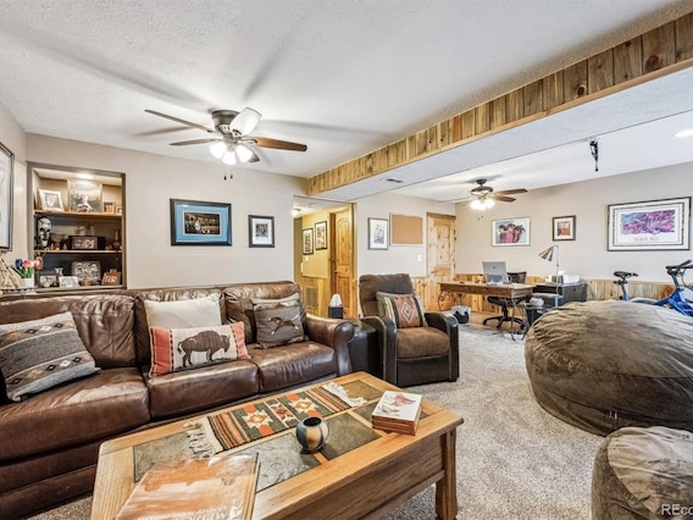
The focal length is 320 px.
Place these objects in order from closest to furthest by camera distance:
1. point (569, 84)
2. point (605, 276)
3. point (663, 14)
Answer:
point (663, 14)
point (569, 84)
point (605, 276)

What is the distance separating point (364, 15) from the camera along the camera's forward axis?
1.63 metres

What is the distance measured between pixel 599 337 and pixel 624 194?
414cm

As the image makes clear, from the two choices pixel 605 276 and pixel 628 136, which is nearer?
pixel 628 136

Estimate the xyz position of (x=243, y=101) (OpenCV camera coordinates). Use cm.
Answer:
(-82, -125, 252)

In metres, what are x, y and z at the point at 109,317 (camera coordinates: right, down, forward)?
(-1.75, 0.43, 2.36)

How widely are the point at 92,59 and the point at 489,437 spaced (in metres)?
3.55

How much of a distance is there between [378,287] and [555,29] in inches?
102

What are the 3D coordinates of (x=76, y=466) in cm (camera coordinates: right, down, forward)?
(-138, 106, 164)

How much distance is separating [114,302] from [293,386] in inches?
59.3

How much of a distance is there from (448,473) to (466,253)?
20.3 feet

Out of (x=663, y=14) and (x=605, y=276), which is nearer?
(x=663, y=14)

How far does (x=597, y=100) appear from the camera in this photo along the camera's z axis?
6.47 ft

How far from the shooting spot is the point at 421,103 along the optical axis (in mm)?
2561

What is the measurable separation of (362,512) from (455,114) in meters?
2.85

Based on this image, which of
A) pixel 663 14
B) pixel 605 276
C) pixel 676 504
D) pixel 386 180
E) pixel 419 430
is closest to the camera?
pixel 676 504

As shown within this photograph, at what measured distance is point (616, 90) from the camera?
186cm

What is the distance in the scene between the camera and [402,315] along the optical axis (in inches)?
131

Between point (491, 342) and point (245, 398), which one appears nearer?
point (245, 398)

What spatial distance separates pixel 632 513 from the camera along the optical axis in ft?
3.40

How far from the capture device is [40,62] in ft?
6.70

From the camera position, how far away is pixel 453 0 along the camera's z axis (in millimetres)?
1521

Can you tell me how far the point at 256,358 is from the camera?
92.4 inches
